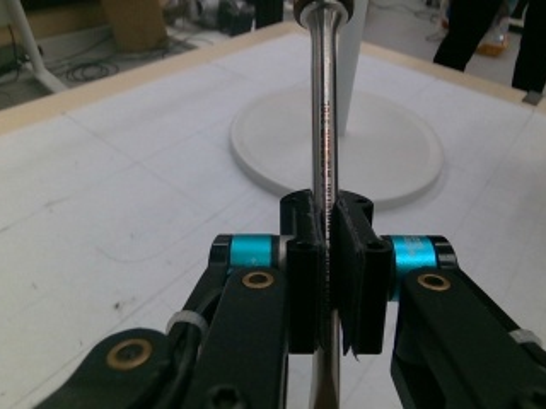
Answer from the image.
the surface at (277, 29) depth (from camera) - 63.6 centimeters
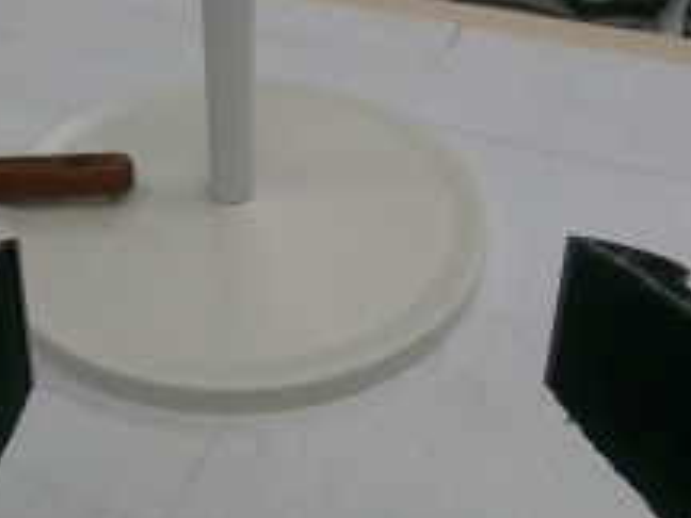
the surface at (123, 391) depth (from camera) - 22.1 centimeters
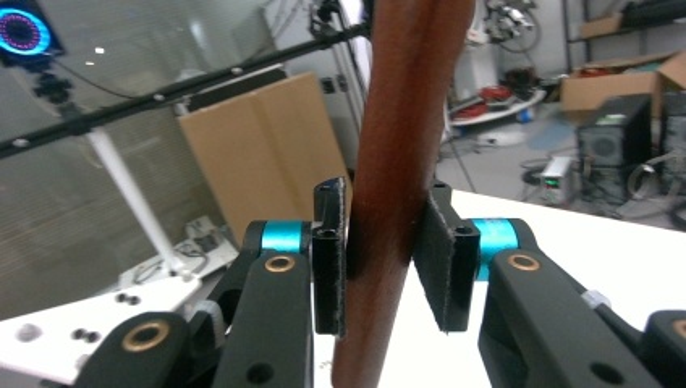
the surface at (542, 156) depth (from camera) - 218.6 centimeters
